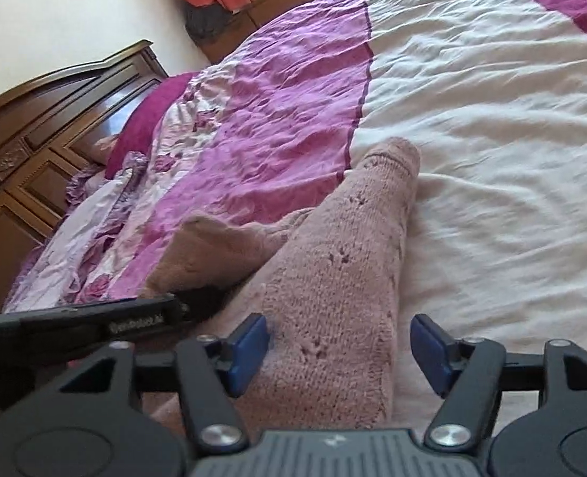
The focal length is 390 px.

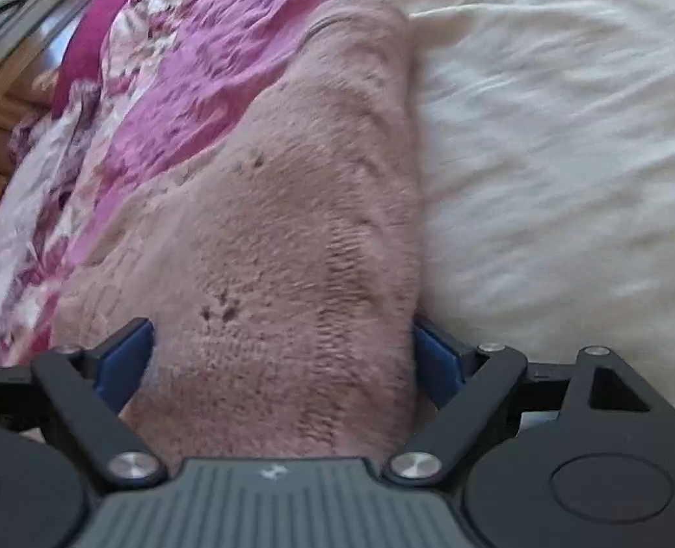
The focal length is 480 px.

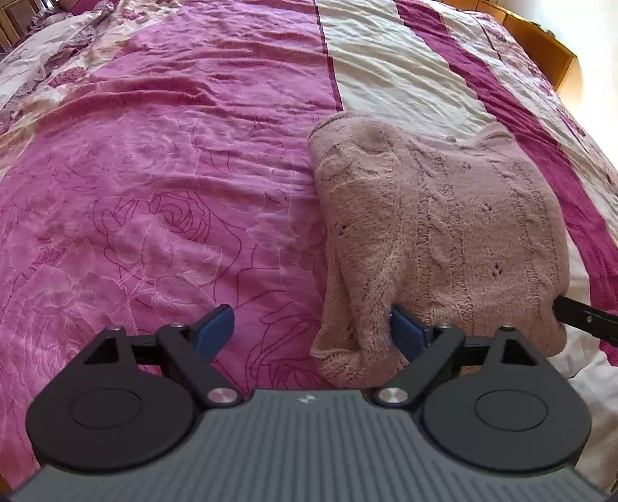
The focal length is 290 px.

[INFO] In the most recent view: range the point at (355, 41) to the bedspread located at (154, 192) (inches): 20.5
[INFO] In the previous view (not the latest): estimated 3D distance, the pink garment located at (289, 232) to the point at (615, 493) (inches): 4.1
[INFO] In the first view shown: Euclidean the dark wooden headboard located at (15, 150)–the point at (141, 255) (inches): 40.1
